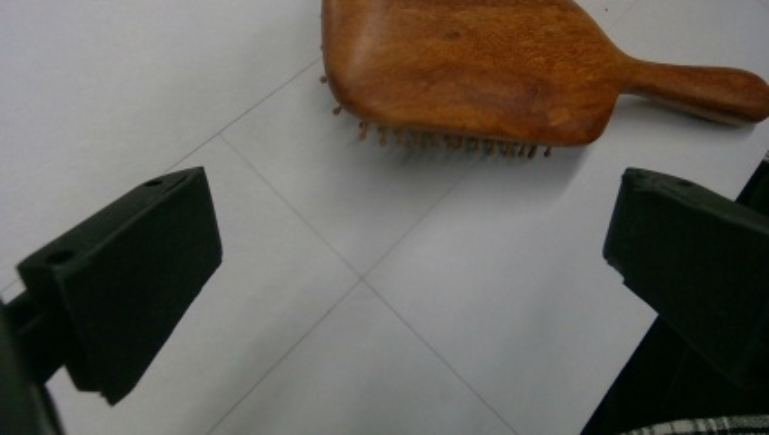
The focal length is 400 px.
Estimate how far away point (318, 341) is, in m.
0.158
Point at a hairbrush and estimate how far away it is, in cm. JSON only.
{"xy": [486, 77], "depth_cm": 15.0}
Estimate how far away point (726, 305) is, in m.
0.066
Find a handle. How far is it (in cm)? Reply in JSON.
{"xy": [722, 95], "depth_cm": 19.3}
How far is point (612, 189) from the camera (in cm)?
19.5
